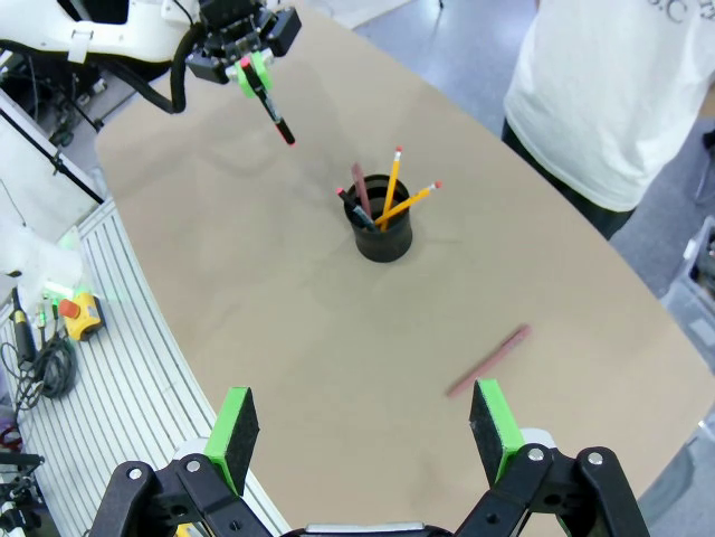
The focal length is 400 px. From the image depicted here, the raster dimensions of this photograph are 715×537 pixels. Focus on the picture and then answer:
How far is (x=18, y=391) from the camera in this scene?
2.393 ft

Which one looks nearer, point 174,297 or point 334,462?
point 334,462

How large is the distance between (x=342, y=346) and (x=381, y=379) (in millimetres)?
70

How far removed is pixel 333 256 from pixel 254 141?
0.921ft

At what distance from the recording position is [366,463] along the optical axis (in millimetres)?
483

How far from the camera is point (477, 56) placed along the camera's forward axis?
6.268 ft

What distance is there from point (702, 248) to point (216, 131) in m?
1.42

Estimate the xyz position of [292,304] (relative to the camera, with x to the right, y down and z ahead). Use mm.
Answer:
(-93, 37, 571)

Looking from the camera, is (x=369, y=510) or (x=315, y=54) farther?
(x=315, y=54)

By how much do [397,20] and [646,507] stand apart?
9.091ft

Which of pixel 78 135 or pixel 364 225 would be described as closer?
pixel 364 225

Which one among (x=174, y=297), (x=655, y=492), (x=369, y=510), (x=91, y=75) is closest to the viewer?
(x=369, y=510)

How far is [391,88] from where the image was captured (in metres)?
0.68

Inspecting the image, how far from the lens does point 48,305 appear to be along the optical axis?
0.74 m

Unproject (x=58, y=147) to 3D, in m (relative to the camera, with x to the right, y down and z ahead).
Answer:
(-2.116, -0.928, 2.210)

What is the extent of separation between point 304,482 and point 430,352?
240mm

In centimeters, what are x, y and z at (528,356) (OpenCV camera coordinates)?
(22.4, 10.2, 49.4)

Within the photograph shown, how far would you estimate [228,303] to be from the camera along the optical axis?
58.8cm

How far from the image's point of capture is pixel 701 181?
1408 mm

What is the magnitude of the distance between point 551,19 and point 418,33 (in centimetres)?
186.6

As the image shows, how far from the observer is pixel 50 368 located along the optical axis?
74.3 centimetres

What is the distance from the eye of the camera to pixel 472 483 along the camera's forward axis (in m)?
0.45

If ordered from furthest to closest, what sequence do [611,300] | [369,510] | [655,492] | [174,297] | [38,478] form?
[655,492]
[38,478]
[174,297]
[611,300]
[369,510]
